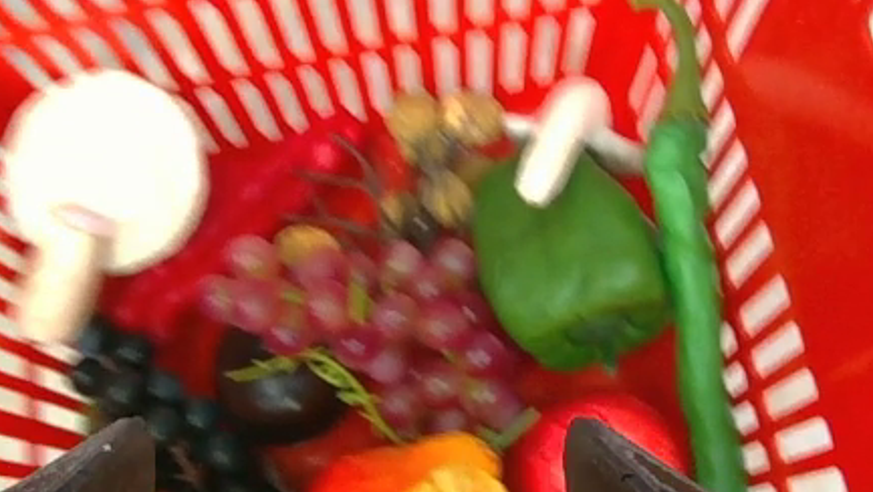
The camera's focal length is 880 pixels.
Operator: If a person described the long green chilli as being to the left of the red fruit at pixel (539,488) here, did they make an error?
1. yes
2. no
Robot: 1
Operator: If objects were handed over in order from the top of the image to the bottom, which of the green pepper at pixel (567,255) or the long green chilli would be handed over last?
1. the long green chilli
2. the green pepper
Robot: 2
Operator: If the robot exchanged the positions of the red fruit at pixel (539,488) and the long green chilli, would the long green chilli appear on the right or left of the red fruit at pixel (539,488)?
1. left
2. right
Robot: 1
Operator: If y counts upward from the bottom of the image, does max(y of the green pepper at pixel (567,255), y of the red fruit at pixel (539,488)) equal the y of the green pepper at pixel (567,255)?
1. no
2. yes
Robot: 2
